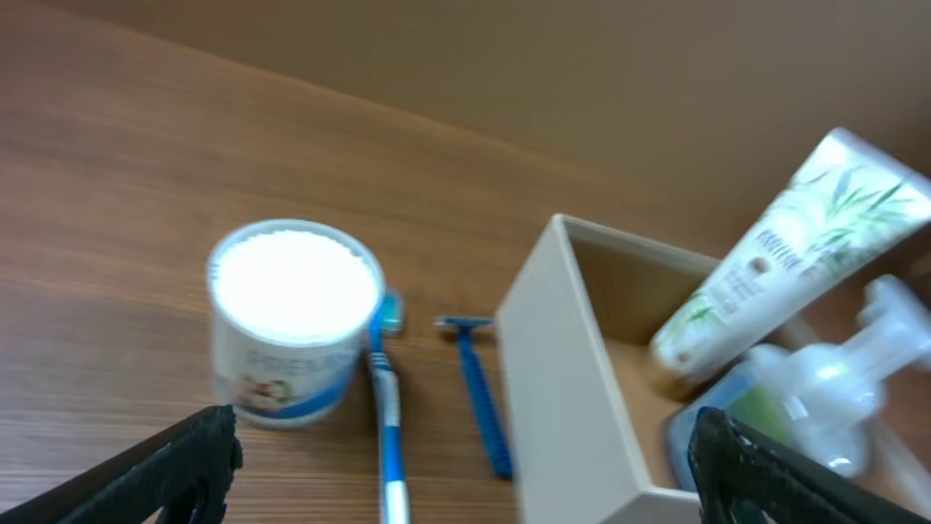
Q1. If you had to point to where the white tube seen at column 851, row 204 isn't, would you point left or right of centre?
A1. Left

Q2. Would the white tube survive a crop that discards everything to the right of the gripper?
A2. No

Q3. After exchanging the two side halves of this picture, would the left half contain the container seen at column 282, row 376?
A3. No

